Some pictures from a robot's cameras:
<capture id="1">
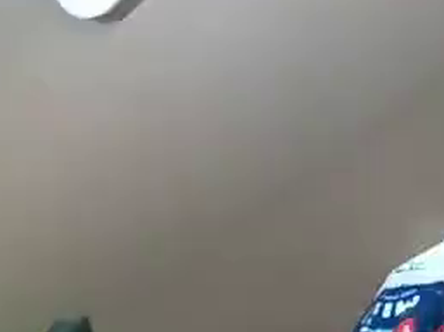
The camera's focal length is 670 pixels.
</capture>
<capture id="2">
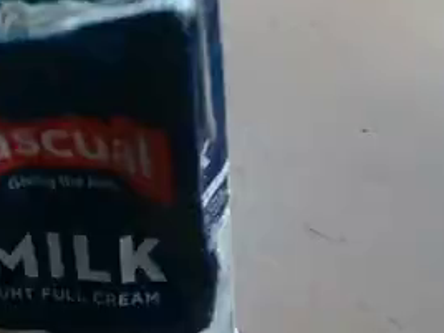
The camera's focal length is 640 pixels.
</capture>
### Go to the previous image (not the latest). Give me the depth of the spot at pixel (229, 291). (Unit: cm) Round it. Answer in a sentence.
It's about 57cm away.

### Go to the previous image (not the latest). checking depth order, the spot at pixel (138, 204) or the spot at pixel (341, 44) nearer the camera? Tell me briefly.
Going with the spot at pixel (341, 44).

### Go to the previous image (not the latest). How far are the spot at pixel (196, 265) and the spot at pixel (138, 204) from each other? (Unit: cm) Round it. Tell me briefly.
About 7cm.

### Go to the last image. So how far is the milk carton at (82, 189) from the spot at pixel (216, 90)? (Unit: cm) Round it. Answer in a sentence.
My estimate is 5cm.

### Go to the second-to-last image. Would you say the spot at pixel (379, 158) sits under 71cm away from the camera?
Yes

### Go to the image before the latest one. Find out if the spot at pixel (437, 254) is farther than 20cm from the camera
Yes

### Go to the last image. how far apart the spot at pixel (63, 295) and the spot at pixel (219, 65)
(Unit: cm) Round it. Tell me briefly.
About 7cm.

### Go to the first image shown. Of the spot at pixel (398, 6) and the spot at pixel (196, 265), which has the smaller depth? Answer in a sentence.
The closer one is the spot at pixel (398, 6).

